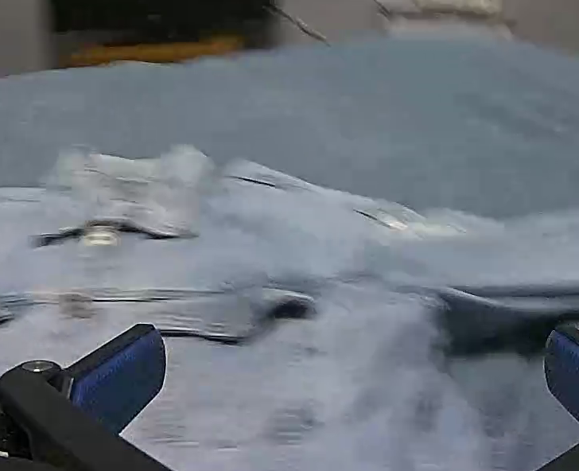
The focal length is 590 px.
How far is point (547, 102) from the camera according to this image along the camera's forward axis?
85.4cm

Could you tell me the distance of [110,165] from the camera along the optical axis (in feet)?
2.439

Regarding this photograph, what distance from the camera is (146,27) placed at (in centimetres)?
201.9

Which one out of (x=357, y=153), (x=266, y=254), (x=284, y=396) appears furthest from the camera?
(x=357, y=153)

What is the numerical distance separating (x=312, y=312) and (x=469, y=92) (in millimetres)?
599

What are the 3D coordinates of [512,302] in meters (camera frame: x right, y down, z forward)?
(0.158, 0.050, 0.405)

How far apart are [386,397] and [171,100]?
755 millimetres

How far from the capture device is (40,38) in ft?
7.023

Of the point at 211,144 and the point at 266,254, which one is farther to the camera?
the point at 211,144

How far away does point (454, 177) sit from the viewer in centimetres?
69.3

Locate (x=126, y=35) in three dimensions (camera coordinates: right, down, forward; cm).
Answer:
(-60.9, -71.5, 204.0)

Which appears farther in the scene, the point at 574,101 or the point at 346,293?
the point at 574,101

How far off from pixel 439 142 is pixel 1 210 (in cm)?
55.8

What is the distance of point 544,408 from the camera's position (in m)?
0.365

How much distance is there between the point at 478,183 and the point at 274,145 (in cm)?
27.7

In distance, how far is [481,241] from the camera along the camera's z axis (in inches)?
18.71

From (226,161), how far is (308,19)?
146.3 centimetres

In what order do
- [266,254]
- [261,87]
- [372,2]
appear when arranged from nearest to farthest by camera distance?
[266,254], [261,87], [372,2]

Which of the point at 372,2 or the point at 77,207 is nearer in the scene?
the point at 77,207

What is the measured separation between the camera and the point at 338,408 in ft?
1.221

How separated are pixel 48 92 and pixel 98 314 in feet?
2.522

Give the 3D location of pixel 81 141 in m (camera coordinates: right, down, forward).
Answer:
(-0.315, -0.137, 0.856)

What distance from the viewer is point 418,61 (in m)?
1.090
